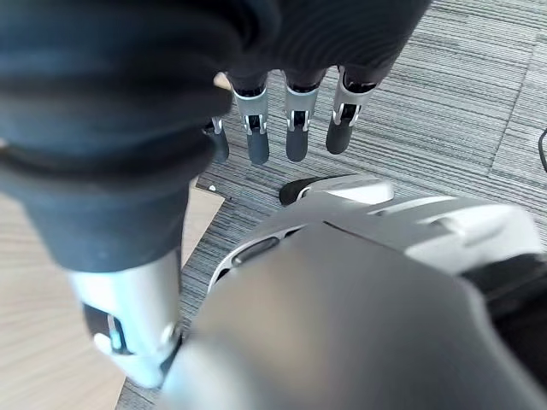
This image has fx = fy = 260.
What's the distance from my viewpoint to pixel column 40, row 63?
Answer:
0.032 meters
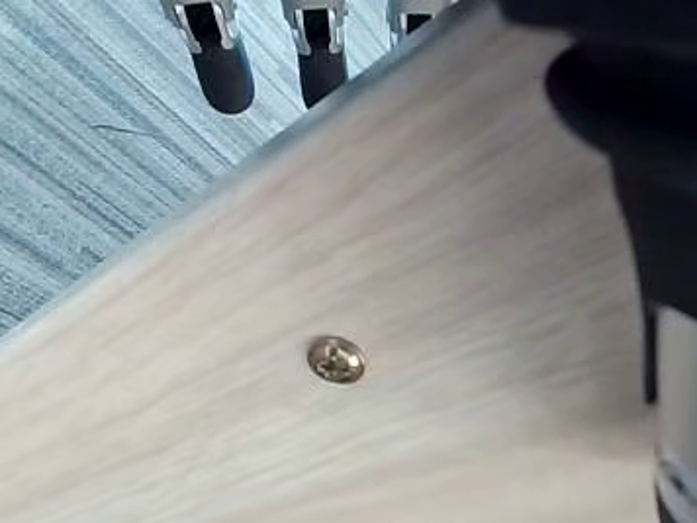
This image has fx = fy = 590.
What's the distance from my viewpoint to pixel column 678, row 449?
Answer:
0.069 meters
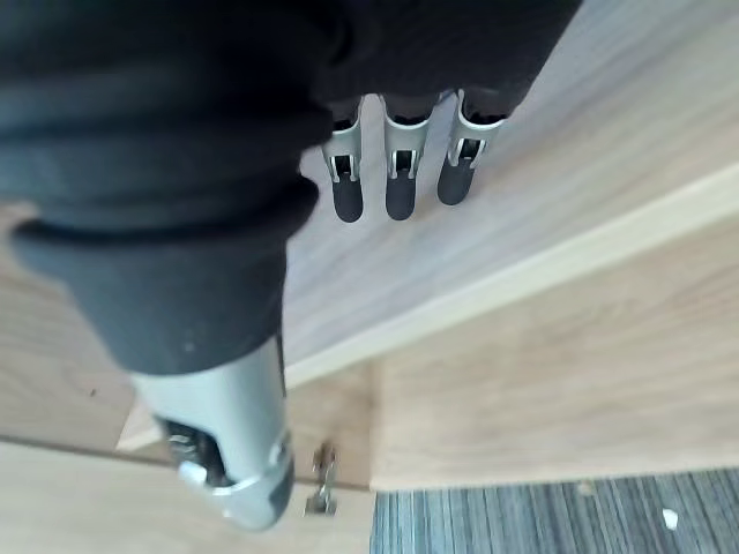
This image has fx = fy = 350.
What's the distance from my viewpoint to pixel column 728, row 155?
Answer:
0.076 meters
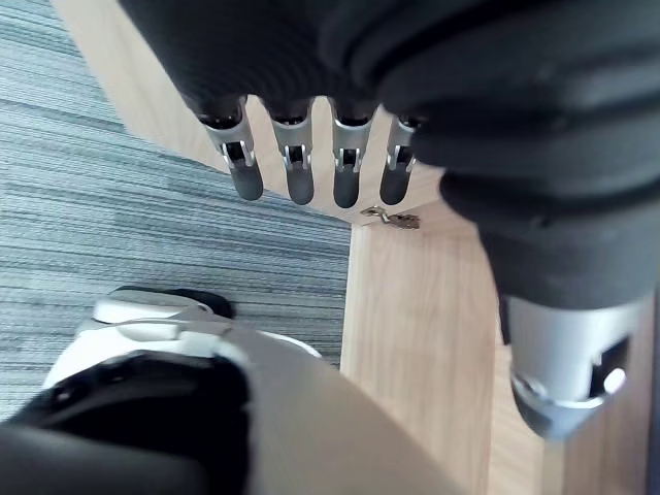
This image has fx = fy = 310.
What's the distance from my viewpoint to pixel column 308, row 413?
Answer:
0.116 meters
